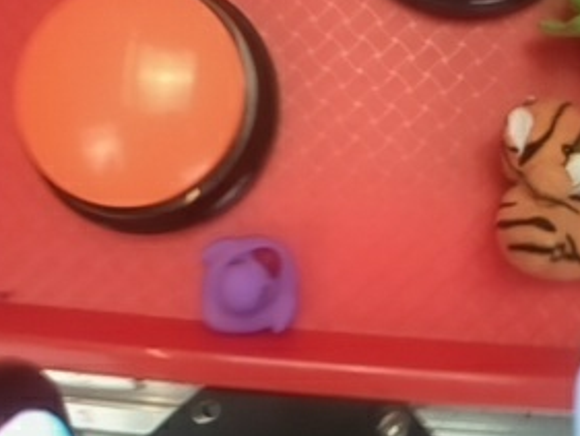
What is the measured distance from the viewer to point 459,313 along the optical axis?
0.231 meters

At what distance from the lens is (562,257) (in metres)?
0.199

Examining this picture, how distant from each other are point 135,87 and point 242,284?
0.225 feet

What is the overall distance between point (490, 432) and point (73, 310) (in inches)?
5.79

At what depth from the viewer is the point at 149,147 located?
0.676 ft

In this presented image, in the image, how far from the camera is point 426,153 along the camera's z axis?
0.764ft

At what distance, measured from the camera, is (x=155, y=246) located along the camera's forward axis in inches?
9.43

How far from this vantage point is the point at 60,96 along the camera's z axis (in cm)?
20.8

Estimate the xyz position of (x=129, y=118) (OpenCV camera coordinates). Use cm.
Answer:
(-4.8, -3.0, 20.6)

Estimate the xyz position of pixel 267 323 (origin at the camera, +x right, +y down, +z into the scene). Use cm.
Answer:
(-0.7, 3.4, 22.2)

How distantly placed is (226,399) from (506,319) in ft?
0.317

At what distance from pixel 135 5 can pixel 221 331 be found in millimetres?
108

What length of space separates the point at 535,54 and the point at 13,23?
18.9 cm

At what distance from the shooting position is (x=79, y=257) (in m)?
0.242

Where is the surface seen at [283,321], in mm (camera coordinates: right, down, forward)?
(-2, 33, 222)

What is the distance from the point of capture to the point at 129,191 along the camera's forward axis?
0.207 meters

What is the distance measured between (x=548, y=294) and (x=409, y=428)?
2.57 inches

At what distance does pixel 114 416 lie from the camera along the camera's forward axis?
9.34 inches
